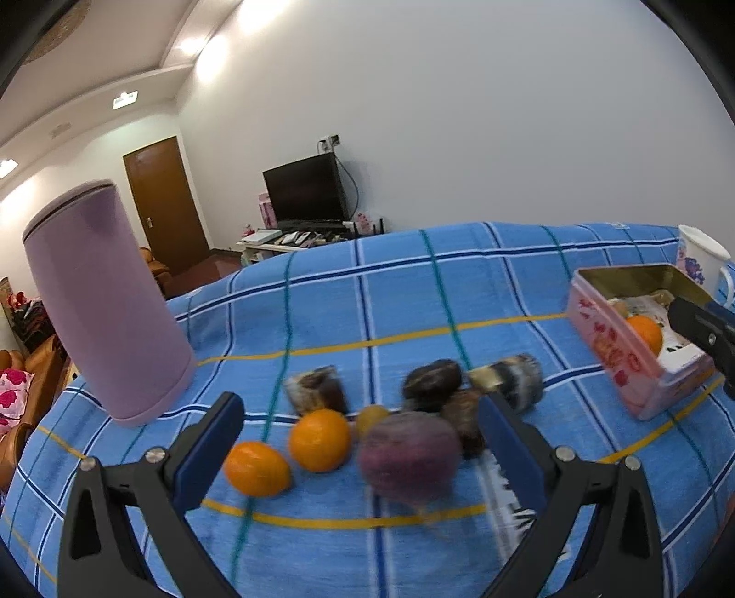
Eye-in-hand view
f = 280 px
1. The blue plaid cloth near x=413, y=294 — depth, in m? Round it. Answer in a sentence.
From the viewpoint of this photo, the blue plaid cloth near x=413, y=294 is 0.3 meters away.
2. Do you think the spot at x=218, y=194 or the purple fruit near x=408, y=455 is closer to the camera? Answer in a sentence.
Looking at the spot at x=218, y=194 and the purple fruit near x=408, y=455, what sits nearer the lens is the purple fruit near x=408, y=455.
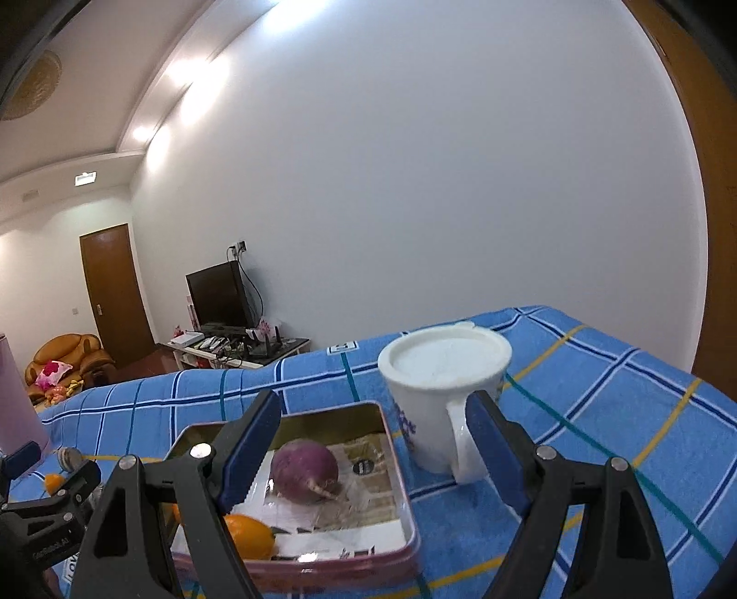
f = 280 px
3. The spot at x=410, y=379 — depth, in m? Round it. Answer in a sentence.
From the viewpoint of this photo, the spot at x=410, y=379 is 0.2 meters away.
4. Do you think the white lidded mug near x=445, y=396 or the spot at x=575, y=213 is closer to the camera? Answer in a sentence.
Looking at the white lidded mug near x=445, y=396 and the spot at x=575, y=213, what sits nearer the lens is the white lidded mug near x=445, y=396.
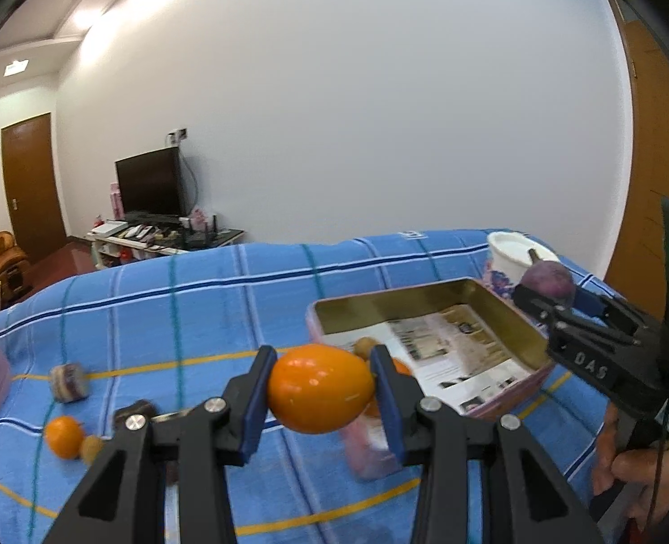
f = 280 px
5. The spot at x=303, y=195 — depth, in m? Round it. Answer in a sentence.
From the viewpoint of this photo, the spot at x=303, y=195 is 1.3 meters away.
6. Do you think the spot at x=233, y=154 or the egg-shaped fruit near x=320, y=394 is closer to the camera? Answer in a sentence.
Looking at the spot at x=233, y=154 and the egg-shaped fruit near x=320, y=394, what sits nearer the lens is the egg-shaped fruit near x=320, y=394.
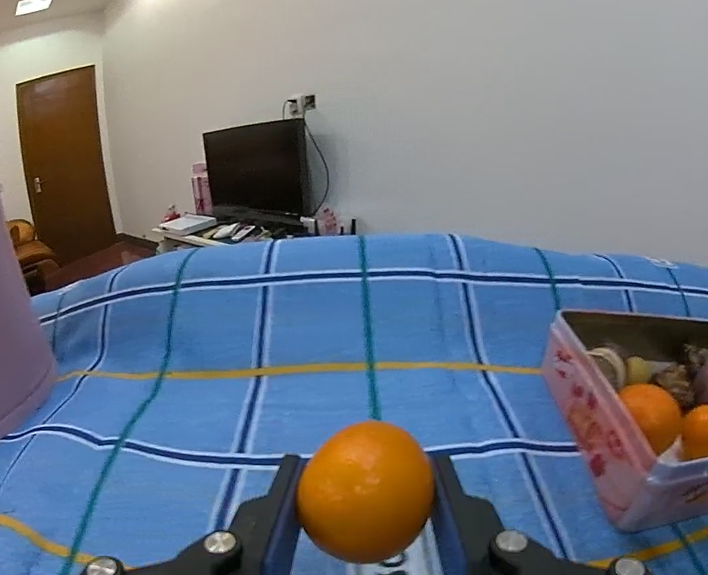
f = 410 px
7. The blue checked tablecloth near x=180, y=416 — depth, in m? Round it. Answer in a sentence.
From the viewpoint of this photo, the blue checked tablecloth near x=180, y=416 is 0.2 meters away.
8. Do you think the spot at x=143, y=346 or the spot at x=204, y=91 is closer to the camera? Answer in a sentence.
Looking at the spot at x=143, y=346 and the spot at x=204, y=91, what sits nearer the lens is the spot at x=143, y=346.
